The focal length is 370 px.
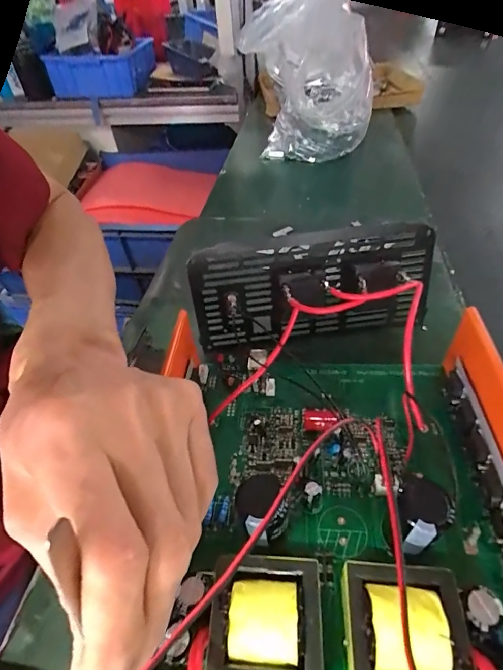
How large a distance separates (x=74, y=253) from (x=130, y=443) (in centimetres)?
20.2

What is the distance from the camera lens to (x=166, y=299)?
0.367 metres

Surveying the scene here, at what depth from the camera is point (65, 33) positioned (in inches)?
30.20

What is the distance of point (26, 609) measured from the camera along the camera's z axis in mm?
202

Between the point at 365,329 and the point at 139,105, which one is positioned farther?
the point at 139,105

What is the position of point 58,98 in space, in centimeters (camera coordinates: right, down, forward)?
(-42.5, -52.2, 82.5)

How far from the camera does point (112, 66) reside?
77.6 centimetres

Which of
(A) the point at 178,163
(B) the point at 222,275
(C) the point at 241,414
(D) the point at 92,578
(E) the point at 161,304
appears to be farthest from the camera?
(A) the point at 178,163

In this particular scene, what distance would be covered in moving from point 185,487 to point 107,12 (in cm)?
101.1

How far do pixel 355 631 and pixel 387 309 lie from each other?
0.219 metres

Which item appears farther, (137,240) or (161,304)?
(137,240)

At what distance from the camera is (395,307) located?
30.2 cm

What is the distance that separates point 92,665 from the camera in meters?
0.103

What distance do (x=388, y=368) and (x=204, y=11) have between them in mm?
824

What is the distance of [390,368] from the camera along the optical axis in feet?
0.898

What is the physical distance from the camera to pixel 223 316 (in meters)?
0.301

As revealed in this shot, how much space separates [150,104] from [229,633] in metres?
0.937

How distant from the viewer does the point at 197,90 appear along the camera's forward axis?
2.572ft

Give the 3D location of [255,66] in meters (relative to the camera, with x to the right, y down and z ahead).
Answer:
(0.007, -0.521, 0.725)

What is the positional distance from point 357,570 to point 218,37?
2.753ft

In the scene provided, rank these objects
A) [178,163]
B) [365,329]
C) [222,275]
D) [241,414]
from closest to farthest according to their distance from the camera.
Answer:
[241,414], [222,275], [365,329], [178,163]

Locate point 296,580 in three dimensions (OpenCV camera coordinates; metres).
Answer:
(0.020, 0.108, 0.165)

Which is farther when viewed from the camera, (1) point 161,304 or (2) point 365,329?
(1) point 161,304
